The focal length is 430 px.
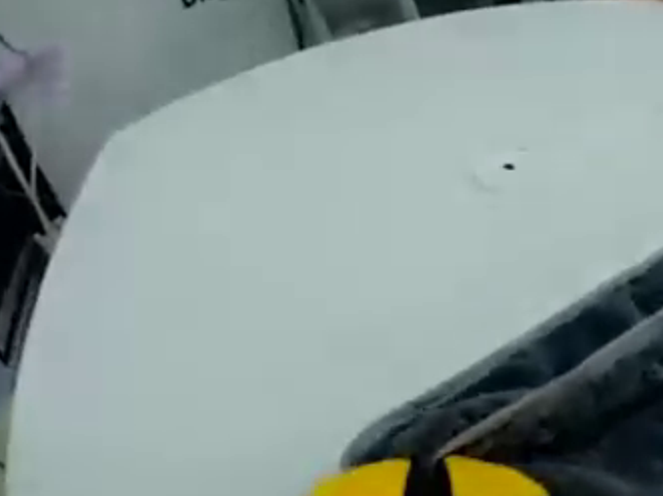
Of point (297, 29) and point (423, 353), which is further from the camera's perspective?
point (297, 29)

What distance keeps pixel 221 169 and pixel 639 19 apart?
858mm

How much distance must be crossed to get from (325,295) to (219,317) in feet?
0.261

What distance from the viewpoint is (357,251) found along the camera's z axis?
0.297m

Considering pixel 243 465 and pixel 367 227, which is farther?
pixel 367 227

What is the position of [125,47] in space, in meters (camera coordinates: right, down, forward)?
(-1.159, -1.031, 1.864)

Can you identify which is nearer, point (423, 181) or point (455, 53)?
point (423, 181)

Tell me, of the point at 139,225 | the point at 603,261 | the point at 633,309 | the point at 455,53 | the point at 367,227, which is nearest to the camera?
the point at 633,309

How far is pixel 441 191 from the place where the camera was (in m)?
0.319

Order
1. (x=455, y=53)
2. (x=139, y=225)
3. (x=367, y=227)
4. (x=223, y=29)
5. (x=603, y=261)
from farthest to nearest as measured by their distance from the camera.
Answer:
(x=223, y=29) > (x=455, y=53) > (x=139, y=225) > (x=367, y=227) > (x=603, y=261)

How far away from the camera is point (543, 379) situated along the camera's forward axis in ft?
0.569

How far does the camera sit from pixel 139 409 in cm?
25.2

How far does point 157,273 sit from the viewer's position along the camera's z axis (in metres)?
0.355

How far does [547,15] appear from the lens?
2.196 feet

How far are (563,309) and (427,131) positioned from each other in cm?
24.4

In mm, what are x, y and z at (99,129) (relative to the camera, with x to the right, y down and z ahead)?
(-1315, -637, 2004)

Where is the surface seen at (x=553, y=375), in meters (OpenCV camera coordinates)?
(0.103, 0.061, 0.174)

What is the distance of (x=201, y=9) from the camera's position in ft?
6.339

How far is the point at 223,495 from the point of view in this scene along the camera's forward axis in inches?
7.61

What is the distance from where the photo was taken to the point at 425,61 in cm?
55.7

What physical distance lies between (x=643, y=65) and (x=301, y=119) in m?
0.475

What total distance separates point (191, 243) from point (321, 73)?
0.377m

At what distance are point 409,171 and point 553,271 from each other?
160 millimetres
